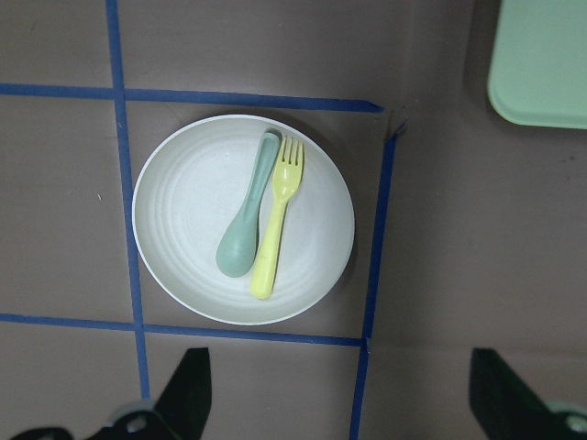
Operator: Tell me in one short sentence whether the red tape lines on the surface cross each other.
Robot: The tape lines that cross on the surface are blue, not red.
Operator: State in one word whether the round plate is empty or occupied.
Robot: Occupied
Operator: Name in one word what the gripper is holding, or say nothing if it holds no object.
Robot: Nothing
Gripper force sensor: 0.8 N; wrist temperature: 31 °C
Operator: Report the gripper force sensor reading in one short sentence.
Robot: The gripper force sensor reads 0.8 N.
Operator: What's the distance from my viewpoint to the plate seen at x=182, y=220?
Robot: 419 millimeters.
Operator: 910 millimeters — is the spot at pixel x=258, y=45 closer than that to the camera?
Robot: Yes.
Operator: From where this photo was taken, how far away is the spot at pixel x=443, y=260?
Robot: 424 millimeters.
